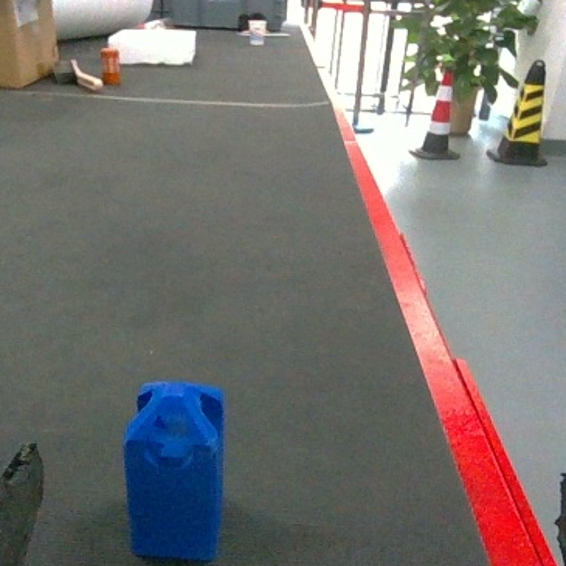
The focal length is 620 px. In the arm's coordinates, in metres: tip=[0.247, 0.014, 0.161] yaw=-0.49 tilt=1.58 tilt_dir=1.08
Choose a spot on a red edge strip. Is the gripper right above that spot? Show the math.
Red edge strip: pixel (484, 462)
Where the gripper would land: below the image
Error right in the image ≈ 0.151 m
Error up in the image ≈ 0.228 m
Image right, in the arm's axes = (cos(yaw), sin(yaw)) = (cos(-0.49), sin(-0.49)) = (0.882, -0.471)
Image up, in the arm's axes = (-sin(yaw), cos(yaw)) = (0.471, 0.882)
Move = error right * image right + error up * image up = 0.151 * (0.882, -0.471) + 0.228 * (0.471, 0.882) = (0.241, 0.130) m
New position = tip + move = (0.247, 0.014) + (0.241, 0.130) = (0.488, 0.144) m
Distance to move = sqrt(0.241^2 + 0.130^2) = 0.274 m
Lined up (within 0.02 m)? 0.274 >= 0.02, so no
